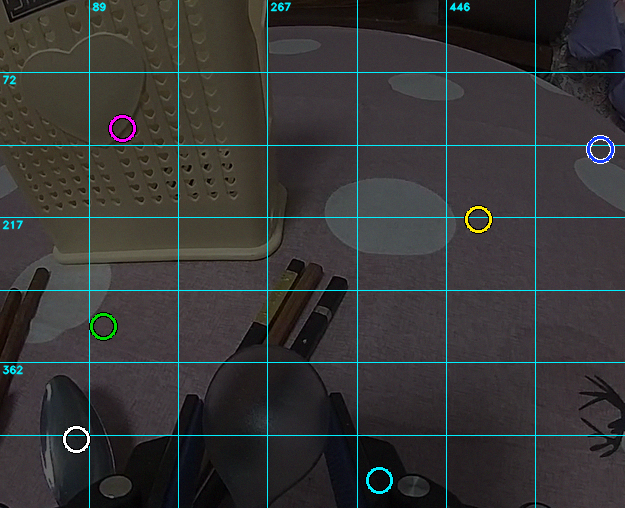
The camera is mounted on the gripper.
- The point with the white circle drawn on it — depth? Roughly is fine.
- 12 cm
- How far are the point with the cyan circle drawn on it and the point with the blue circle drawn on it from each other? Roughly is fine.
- 34 cm
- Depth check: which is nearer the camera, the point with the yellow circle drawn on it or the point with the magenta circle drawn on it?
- the point with the magenta circle drawn on it
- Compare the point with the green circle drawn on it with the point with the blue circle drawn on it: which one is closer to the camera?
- the point with the green circle drawn on it
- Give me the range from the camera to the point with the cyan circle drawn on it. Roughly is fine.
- 8 cm
